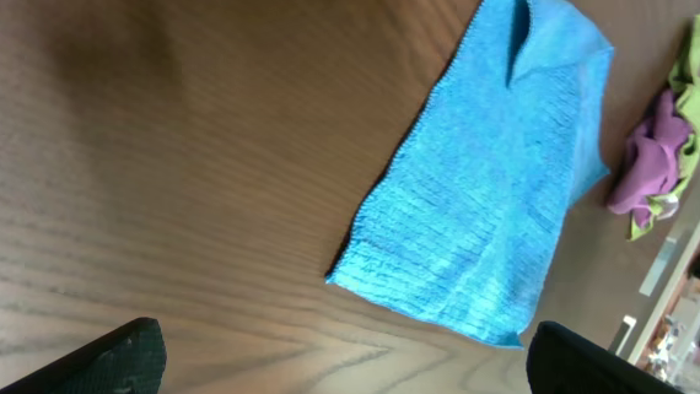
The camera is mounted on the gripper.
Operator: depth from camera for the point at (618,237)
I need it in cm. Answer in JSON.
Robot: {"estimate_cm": 61.2}
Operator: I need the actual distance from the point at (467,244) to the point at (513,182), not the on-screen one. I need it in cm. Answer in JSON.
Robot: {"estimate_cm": 7.1}
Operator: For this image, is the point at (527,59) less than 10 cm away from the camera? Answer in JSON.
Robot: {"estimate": false}
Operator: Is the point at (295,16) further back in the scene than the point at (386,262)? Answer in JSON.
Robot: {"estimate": false}
